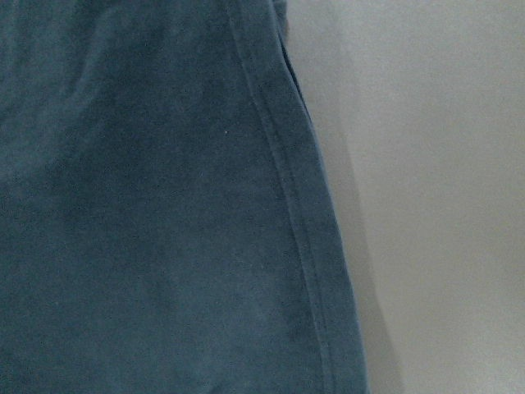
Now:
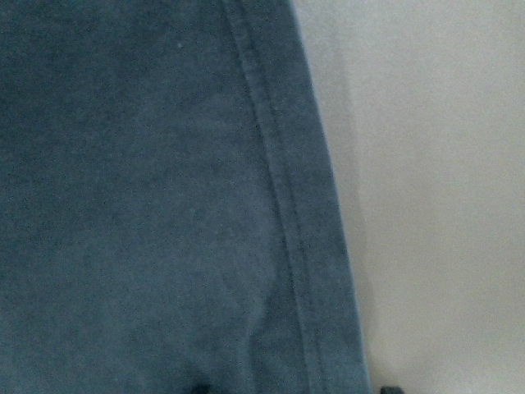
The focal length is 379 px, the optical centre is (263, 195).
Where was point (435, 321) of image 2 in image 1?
[419, 338]
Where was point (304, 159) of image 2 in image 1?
[315, 214]
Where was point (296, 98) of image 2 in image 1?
[308, 171]
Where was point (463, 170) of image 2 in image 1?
[439, 222]
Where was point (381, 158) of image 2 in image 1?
[374, 212]
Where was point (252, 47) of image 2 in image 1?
[276, 135]
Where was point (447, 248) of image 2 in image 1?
[428, 282]
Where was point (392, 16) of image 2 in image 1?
[381, 107]
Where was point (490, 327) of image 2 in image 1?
[464, 345]
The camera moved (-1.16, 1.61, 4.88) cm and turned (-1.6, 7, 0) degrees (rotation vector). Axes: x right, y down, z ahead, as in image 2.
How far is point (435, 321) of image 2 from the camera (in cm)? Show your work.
Same point in image 1: (419, 338)
Lens distortion: small
Corrected for the turn = (419, 338) rotated by (1.6, -7, 0) degrees = (366, 320)
Parallax in x = 366 - 435 = -69 px
Pixels from centre = 366 - 263 = 103 px
Depth = (focal length × move right - pixels from centre × move ahead) / parallax = (379 × (-1.16) - 103 × 4.88) / (-69) = (-439.64 - 502.64) / (-69) = -942.28 / (-69) = 13.7 cm
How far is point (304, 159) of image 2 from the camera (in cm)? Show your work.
Same point in image 1: (315, 214)
Lens distortion: small
Corrected for the turn = (315, 214) rotated by (1.6, -7, 0) degrees = (268, 203)
Parallax in y = 203 - 159 = 44 px
Pixels from centre = 203 - 195 = 8 px
Depth = (focal length × move down - pixels from centre × move ahead) / parallax = (379 × 1.61 - 8 × 4.88) / 44 = (610.19 - 39.04) / 44 = 571.15 / 44 = 13.0 cm
